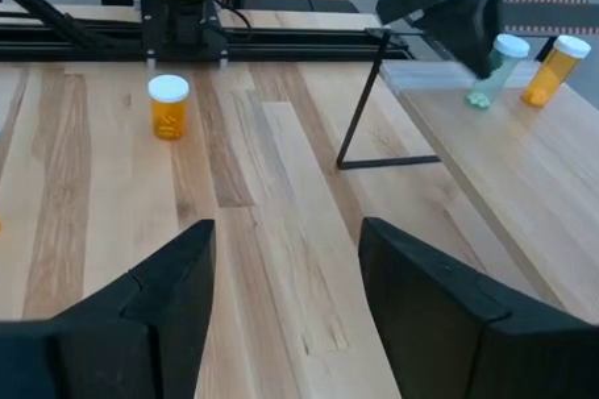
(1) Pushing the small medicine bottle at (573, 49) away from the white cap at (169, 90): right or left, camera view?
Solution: right
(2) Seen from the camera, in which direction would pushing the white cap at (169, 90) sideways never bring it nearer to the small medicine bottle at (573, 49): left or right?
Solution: left
